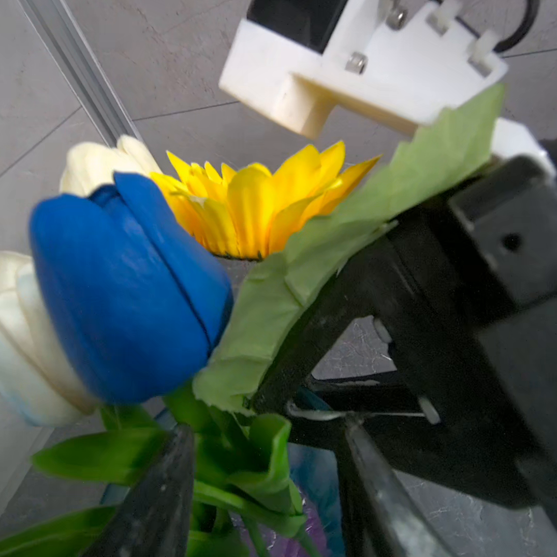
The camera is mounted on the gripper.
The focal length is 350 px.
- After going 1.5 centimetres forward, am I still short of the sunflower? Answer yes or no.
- yes
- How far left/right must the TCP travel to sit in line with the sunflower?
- left 0.7 centimetres
